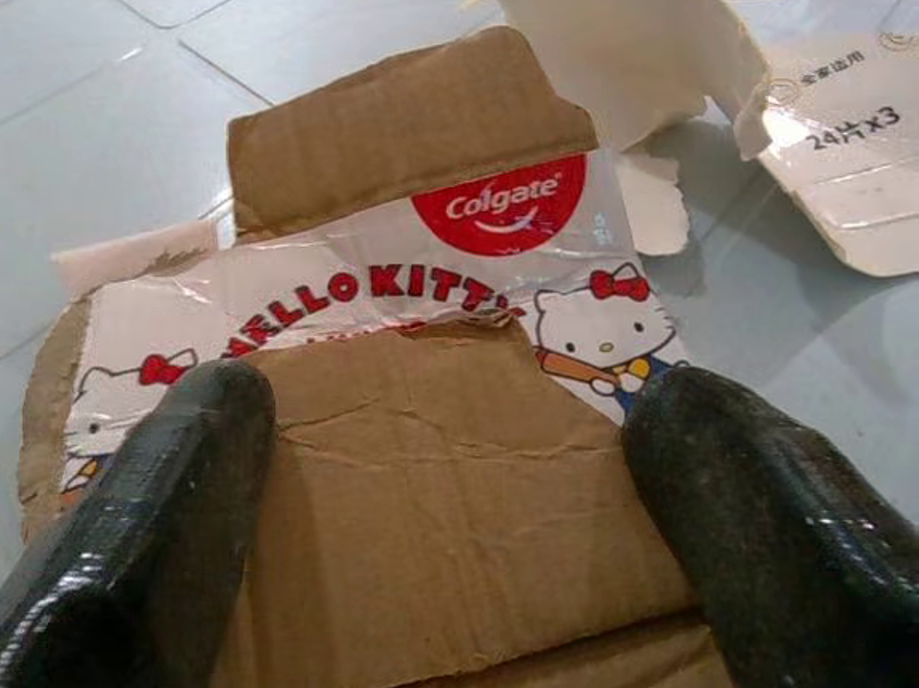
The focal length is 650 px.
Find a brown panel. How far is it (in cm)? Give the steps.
Position in the image: (439, 501)
Edge pixels: (370, 340), (451, 675)
Size in the image = √((451 − 370)² + (675 − 340)²) = 345 px
Real size ≈ 5.6 cm
Distance from the camera = focal length × real size / size in the image = 650 × 5.6 / 345 = 10.6 cm
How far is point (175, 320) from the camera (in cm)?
12.4
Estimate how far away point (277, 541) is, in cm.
9.4
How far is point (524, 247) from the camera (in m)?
0.122
